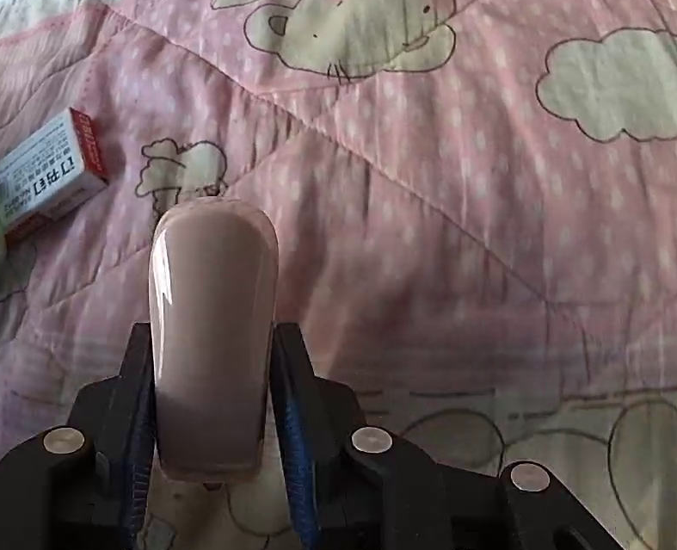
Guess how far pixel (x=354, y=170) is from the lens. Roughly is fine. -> It's roughly 6 in from the lens.
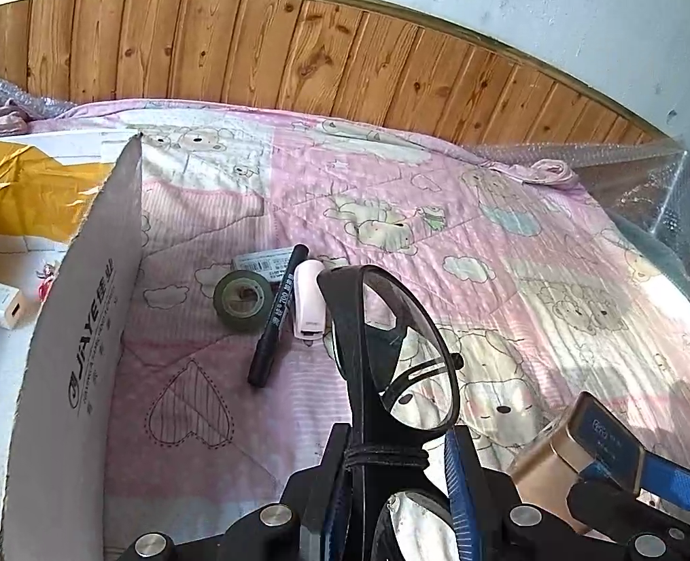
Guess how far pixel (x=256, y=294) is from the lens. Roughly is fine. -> It's roughly 13 in from the lens.
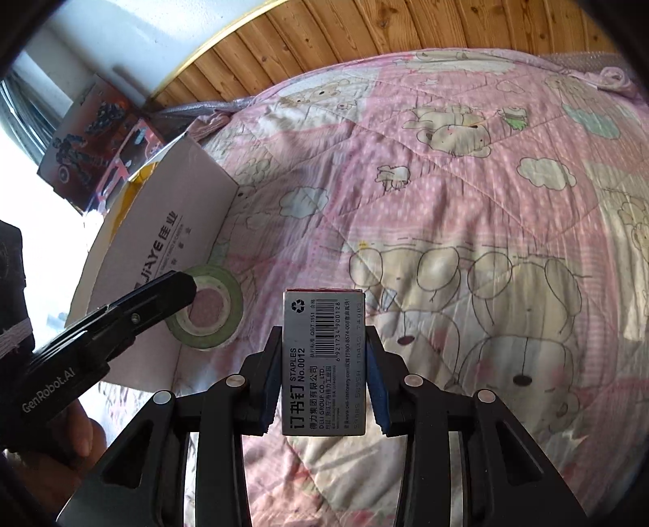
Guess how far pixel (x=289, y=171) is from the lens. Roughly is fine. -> It's roughly 12 in from the lens.
